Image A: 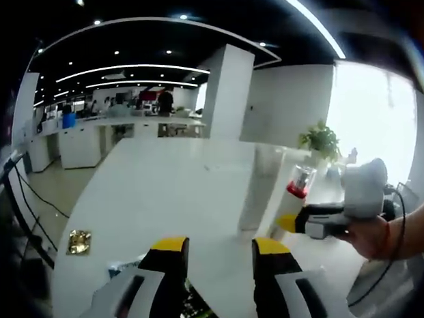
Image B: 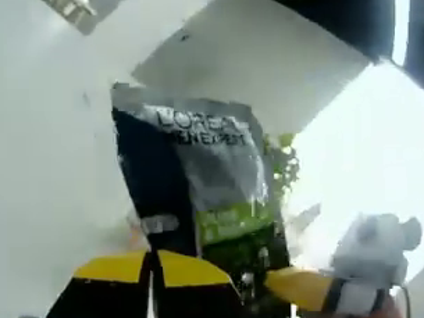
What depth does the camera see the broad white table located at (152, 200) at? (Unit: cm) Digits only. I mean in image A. 33.5
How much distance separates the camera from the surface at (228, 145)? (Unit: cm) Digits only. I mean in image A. 102.7
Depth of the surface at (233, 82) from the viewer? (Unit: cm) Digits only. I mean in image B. 293.4
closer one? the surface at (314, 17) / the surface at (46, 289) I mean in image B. surface at (46, 289)
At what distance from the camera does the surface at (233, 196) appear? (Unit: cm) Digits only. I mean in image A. 40.0
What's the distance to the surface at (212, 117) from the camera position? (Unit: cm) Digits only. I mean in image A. 267.5
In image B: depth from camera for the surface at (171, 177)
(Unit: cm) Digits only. 15.1
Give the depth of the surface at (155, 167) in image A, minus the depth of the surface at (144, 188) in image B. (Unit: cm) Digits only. 37.8
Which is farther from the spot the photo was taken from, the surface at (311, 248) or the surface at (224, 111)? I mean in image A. surface at (224, 111)
